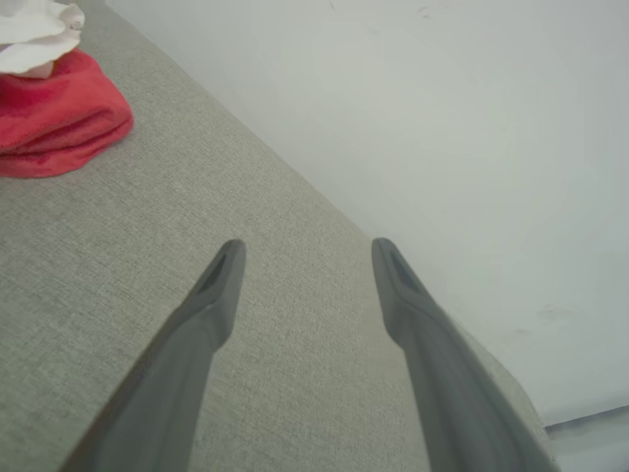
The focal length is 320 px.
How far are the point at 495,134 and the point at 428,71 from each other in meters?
0.169

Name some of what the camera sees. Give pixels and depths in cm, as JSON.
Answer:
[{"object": "garment", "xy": [14, 117], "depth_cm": 17.4}]

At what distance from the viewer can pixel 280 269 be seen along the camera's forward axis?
0.289 m

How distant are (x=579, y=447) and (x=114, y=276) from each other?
130.6 centimetres

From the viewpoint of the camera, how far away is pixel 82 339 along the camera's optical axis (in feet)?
0.536

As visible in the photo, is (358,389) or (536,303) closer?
(358,389)

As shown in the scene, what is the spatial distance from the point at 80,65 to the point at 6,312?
17.6cm

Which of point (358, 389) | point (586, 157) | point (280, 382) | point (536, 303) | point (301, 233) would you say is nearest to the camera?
point (280, 382)

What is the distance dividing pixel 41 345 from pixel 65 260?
46 millimetres

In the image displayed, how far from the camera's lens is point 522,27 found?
0.460m

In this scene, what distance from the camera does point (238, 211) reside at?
11.56 inches

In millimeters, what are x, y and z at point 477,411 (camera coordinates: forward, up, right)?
(56, -31, 29)

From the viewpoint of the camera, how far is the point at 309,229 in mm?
364

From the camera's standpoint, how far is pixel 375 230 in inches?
28.01

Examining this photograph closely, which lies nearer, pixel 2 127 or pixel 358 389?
pixel 2 127

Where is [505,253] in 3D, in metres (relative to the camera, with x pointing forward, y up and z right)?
(0.696, -0.038, 0.422)

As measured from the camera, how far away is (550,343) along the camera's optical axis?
838mm

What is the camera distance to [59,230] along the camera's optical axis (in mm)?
182
